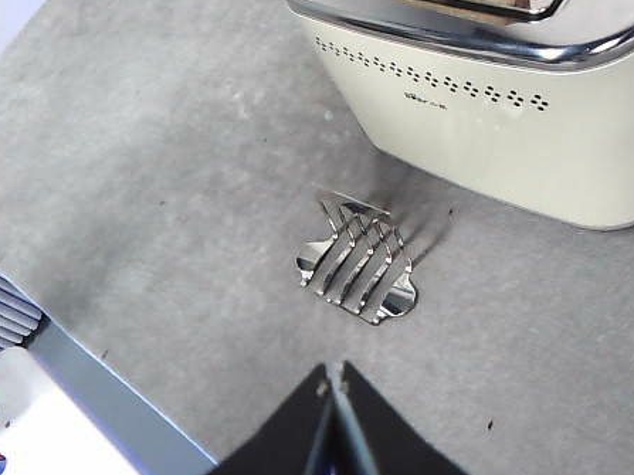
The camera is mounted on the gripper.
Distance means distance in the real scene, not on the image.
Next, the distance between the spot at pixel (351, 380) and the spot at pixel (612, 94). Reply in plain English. I get 252 mm.
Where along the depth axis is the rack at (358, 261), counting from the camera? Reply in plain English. The camera is 508 mm from the rack at (358, 261).
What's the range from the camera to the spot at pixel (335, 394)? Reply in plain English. Around 111 mm.
